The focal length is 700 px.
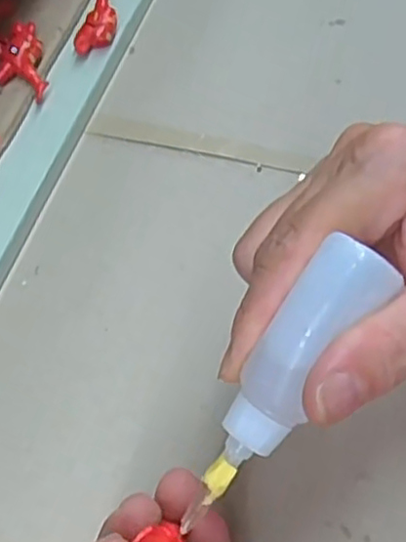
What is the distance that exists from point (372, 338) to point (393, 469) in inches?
4.55

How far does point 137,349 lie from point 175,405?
3.2 cm

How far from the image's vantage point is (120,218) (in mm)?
343

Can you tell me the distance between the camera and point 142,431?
0.291 metres

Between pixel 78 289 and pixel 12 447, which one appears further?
pixel 78 289

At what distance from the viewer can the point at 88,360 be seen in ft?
1.013

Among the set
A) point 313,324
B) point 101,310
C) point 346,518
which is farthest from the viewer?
point 101,310

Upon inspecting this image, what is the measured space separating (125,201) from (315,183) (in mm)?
153

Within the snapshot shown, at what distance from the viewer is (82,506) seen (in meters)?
0.279

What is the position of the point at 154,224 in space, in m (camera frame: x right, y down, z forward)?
(-0.024, -0.023, 0.340)

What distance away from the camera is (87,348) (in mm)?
312

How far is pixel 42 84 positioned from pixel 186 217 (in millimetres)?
107

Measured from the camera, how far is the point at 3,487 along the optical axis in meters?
0.286

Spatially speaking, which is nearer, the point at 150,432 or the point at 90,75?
the point at 150,432

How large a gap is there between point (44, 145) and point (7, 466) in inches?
6.39

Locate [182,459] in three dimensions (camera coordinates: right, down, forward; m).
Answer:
(-0.008, 0.077, 0.283)

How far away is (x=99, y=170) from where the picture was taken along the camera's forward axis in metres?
0.358

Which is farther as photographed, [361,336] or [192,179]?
[192,179]

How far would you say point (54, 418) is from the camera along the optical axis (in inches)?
11.70

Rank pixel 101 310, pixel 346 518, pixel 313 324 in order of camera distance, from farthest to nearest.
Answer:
pixel 101 310
pixel 346 518
pixel 313 324

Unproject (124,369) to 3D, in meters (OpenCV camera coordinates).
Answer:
(-0.035, 0.043, 0.304)

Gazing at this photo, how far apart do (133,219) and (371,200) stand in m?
0.171

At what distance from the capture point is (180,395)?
295 millimetres
